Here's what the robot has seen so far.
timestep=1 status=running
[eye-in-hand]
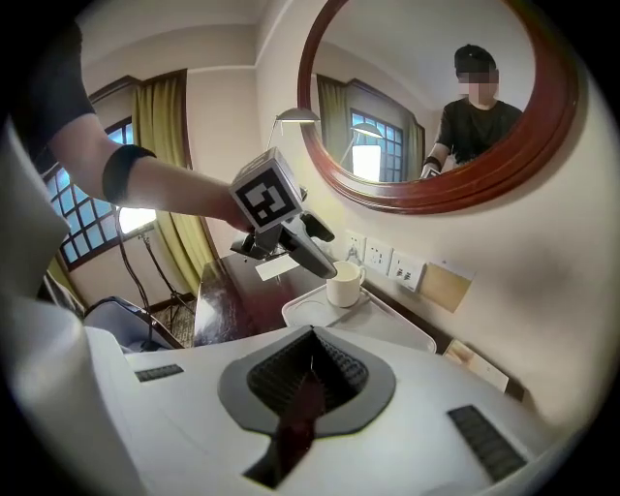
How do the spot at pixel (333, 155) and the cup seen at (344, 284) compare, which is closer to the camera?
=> The cup seen at (344, 284)
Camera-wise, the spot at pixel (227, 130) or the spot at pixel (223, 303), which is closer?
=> The spot at pixel (223, 303)
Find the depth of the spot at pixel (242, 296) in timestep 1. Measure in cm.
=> 45.5 centimeters
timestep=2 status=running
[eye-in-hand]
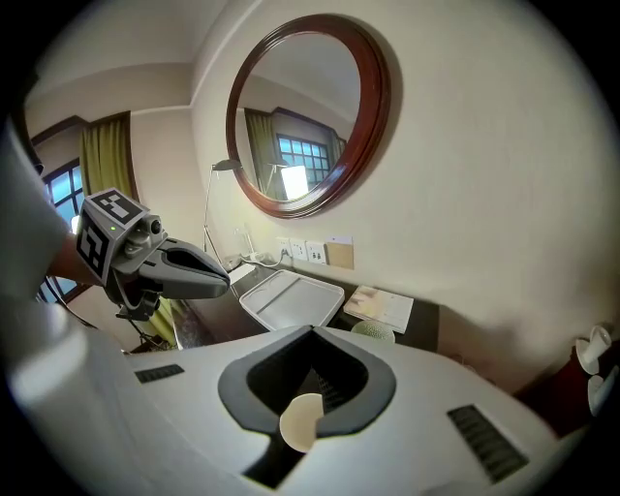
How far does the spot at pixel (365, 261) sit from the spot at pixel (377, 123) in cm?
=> 38.0 centimeters
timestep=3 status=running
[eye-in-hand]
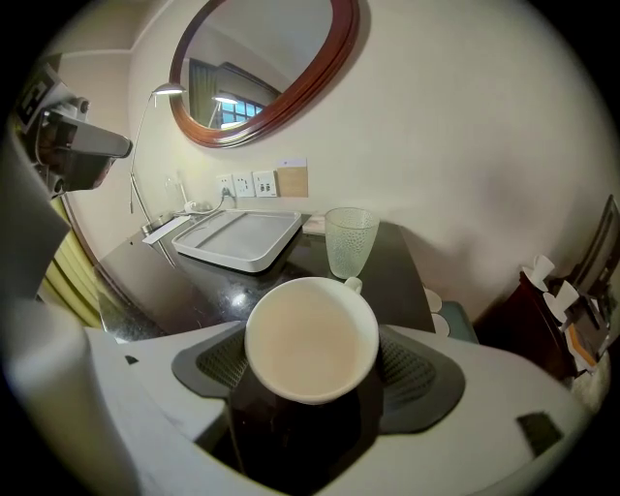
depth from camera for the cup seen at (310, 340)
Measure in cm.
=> 10.3 centimeters
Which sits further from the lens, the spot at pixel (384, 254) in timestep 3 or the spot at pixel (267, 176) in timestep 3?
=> The spot at pixel (267, 176) in timestep 3
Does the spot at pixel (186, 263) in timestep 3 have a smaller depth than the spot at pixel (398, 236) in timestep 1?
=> Yes
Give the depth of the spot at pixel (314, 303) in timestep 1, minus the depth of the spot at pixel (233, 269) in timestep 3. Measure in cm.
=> 12.6 centimeters
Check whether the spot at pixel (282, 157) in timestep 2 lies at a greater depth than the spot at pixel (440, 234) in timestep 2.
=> Yes
